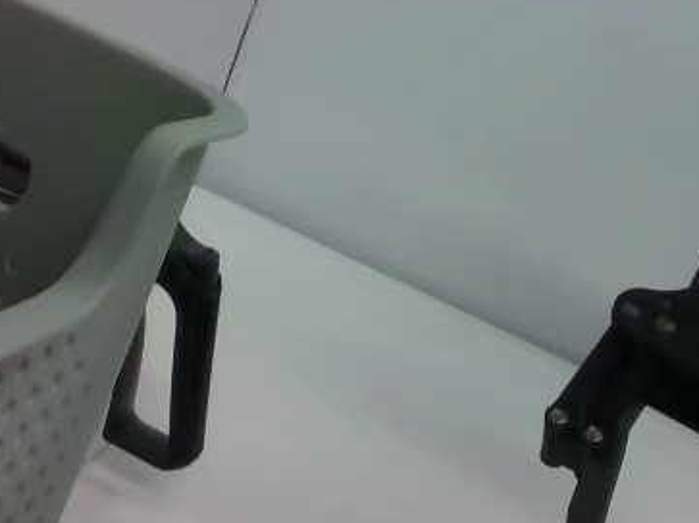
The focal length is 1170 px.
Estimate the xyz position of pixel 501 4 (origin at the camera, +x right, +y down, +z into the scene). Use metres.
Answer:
(0.107, -0.181, 0.818)

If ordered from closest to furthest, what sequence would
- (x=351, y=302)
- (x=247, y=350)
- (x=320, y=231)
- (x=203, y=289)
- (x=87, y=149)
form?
1. (x=87, y=149)
2. (x=203, y=289)
3. (x=247, y=350)
4. (x=351, y=302)
5. (x=320, y=231)

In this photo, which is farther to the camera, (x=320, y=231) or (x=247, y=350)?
(x=320, y=231)

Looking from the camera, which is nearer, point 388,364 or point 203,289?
point 203,289

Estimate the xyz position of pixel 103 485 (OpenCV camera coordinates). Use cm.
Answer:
(-9.9, 9.0, 48.1)

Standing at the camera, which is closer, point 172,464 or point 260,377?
point 172,464

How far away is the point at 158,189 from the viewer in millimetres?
260

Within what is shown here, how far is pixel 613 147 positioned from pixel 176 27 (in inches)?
12.80

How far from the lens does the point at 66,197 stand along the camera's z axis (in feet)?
1.14

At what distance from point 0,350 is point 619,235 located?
2.155 feet

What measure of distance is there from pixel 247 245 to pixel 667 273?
29.5 centimetres

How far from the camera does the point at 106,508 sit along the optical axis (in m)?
0.47

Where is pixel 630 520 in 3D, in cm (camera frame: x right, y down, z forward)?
(15.1, 13.9, 63.3)

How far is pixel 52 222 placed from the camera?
35.1 centimetres

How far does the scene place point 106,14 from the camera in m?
0.82

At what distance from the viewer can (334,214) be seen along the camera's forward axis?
888mm

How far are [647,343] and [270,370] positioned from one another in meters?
0.30

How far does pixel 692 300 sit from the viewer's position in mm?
377

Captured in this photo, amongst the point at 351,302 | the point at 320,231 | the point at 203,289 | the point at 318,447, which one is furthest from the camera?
the point at 320,231

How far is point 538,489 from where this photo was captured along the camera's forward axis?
2.048 ft

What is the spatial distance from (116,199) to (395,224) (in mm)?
621

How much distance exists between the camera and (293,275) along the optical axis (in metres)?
0.79

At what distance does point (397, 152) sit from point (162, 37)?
19.0 cm
